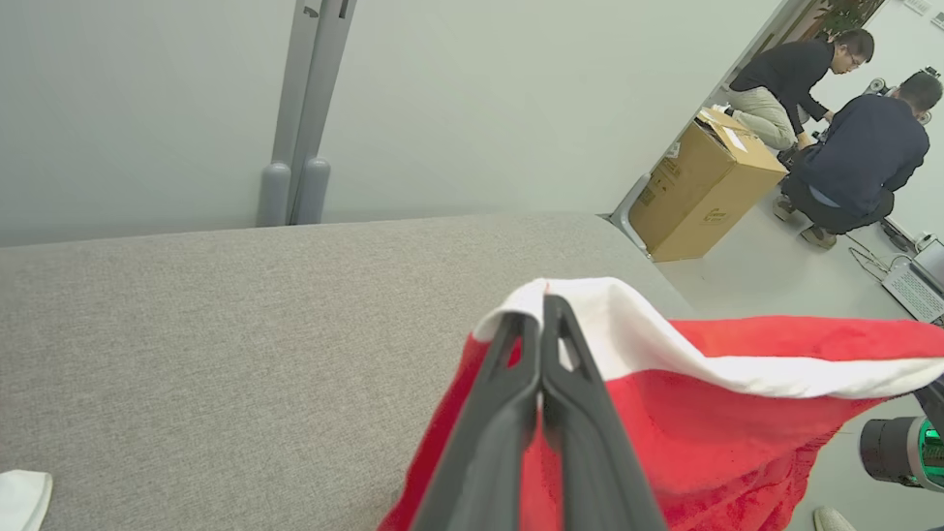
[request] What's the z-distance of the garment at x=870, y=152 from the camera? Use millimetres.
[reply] Roughly 2008 millimetres.
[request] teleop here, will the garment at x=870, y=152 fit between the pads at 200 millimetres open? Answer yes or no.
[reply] No
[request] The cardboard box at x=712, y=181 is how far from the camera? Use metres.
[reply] I'd estimate 1.257 metres.
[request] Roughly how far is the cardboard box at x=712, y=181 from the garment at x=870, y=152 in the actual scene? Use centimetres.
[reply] About 129.6 centimetres apart.
